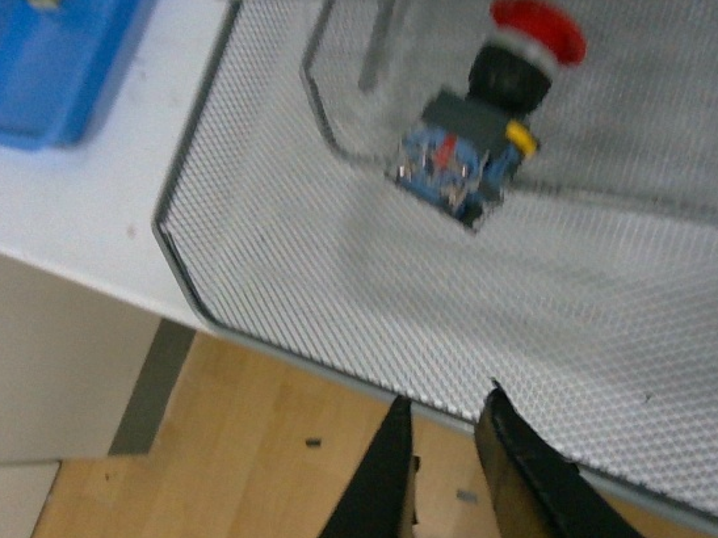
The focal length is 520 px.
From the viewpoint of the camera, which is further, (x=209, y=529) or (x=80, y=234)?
(x=209, y=529)

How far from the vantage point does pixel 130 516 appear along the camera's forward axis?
4.037 ft

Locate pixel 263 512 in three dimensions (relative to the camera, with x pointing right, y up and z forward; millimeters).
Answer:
(-201, -511, 1083)

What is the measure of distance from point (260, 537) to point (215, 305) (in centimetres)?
100.7

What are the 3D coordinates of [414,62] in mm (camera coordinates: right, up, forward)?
(36, 133, 339)

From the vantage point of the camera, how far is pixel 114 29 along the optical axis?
47.8 centimetres

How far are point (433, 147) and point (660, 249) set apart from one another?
13.4cm

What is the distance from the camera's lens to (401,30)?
0.349 metres

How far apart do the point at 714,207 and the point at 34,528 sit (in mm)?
1615

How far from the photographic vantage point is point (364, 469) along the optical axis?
76 mm

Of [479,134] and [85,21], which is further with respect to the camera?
[85,21]

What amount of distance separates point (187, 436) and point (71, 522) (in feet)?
1.349

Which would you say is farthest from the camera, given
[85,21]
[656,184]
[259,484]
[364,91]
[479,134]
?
[259,484]

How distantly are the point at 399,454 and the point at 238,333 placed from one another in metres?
0.158

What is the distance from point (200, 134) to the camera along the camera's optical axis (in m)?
0.235

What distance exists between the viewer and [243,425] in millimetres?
1160

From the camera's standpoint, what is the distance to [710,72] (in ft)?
0.832

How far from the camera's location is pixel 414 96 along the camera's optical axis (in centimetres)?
33.1

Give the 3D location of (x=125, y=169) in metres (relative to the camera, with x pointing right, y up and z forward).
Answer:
(-0.197, 0.084, 0.452)

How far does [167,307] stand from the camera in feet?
1.269

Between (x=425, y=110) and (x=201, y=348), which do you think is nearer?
(x=425, y=110)

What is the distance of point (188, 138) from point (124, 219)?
0.239 metres

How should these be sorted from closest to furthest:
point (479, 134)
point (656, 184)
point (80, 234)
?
point (479, 134), point (656, 184), point (80, 234)
